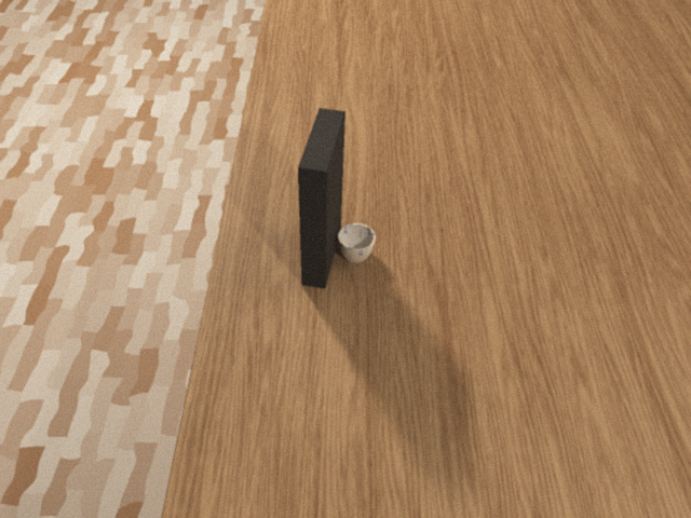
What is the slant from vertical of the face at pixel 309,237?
Approximately 0 deg.
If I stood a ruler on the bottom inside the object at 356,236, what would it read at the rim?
Approximately 3.3 centimetres.
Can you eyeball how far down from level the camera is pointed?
Approximately 48 deg.
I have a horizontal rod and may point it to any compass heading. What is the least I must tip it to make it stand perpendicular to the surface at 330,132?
Approximately 90 deg.
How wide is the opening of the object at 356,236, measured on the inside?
Approximately 4.9 centimetres.
